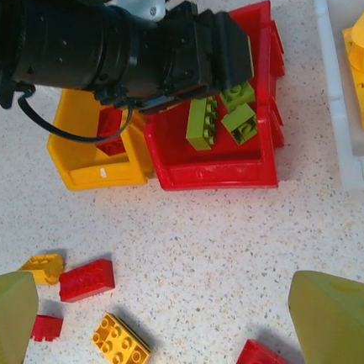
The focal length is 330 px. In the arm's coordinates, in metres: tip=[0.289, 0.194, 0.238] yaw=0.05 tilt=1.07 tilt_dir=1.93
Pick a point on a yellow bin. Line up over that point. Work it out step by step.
Yellow bin: pixel (96, 175)
Going straight down, the gripper lands at: (298, 330)
Gap right in the image ~ -0.188 m
Gap up in the image ~ 0.173 m
Image right, in the arm's axes = (cos(yaw), sin(yaw)) = (cos(0.05), sin(0.05)) = (0.999, 0.050)
Image up, in the arm's axes = (-sin(yaw), cos(yaw)) = (-0.050, 0.999)
Move = gap right * image right + gap up * image up = -0.188 * (0.999, 0.050) + 0.173 * (-0.050, 0.999) = (-0.196, 0.163) m
Goal = tip + move = (0.289, 0.194) + (-0.196, 0.163) = (0.093, 0.357) m
Distance to move = sqrt((-0.196)**2 + 0.163**2) = 0.255 m
Lined up before the move (within 0.02 m)? 0.255 >= 0.02, so no
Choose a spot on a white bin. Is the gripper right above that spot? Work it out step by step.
White bin: pixel (358, 177)
Going straight down, the gripper lands at: (298, 330)
Gap right in the image ~ 0.072 m
Gap up in the image ~ 0.103 m
Image right, in the arm's axes = (cos(yaw), sin(yaw)) = (cos(0.05), sin(0.05)) = (0.999, 0.050)
Image up, in the arm's axes = (-sin(yaw), cos(yaw)) = (-0.050, 0.999)
Move = gap right * image right + gap up * image up = 0.072 * (0.999, 0.050) + 0.103 * (-0.050, 0.999) = (0.067, 0.106) m
Goal = tip + move = (0.289, 0.194) + (0.067, 0.106) = (0.356, 0.300) m
Distance to move = sqrt(0.067**2 + 0.106**2) = 0.125 m
Lined up (within 0.02 m)? 0.125 >= 0.02, so no
